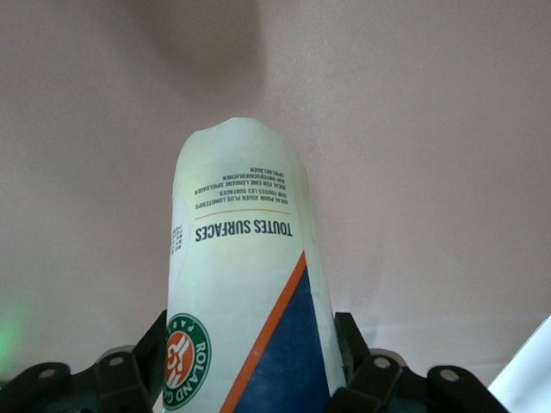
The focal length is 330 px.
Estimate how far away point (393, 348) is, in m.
0.600
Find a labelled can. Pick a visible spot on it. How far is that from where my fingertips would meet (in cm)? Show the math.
Where the fingertips would meet: pixel (257, 336), depth ~ 16.4 cm
Labelled can: pixel (253, 348), depth ~ 10.9 cm
Ahead = object depth - fingertip depth = 10.9 - 16.4 = -5.5 cm
Right of the fingertips ~ 0.2 cm
Down from the fingertips ~ -1.7 cm
Distance = sqrt(ahead**2 + right**2 + down**2) = sqrt((-5.5)**2 + 0.2**2 + (-1.7)**2) = 5.8 cm
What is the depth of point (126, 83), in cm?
24.5
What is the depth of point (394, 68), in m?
0.250
